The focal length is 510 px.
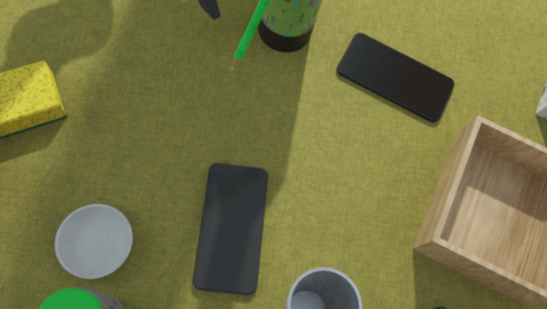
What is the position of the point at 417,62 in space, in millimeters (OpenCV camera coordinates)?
(200, -128, 703)

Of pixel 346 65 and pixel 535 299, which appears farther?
pixel 346 65

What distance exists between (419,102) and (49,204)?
1.596 feet

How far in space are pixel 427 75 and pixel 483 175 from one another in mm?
154

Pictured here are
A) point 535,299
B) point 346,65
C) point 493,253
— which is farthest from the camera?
point 346,65

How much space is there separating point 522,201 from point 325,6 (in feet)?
1.235

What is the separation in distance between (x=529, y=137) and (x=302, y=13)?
0.356 metres

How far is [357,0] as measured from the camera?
0.738 meters

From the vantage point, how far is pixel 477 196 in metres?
0.651

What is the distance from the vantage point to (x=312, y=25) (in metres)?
0.661

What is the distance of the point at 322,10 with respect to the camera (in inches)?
28.55

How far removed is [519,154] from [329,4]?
32.8cm

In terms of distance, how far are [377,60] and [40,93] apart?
0.434 m

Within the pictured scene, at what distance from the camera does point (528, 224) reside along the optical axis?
2.119 feet

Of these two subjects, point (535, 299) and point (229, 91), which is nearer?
point (535, 299)

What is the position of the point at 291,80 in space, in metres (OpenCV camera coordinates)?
(0.024, -0.100, 0.682)

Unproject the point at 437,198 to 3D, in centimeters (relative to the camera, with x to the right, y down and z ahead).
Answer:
(20.2, 5.4, 62.2)

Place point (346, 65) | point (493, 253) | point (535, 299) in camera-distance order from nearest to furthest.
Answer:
point (535, 299) → point (493, 253) → point (346, 65)

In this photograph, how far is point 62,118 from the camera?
2.056 ft

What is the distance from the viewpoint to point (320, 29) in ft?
2.343

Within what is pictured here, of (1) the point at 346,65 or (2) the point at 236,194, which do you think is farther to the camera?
(1) the point at 346,65

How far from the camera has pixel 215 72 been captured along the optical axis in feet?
2.213

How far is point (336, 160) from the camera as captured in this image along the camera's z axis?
651 mm
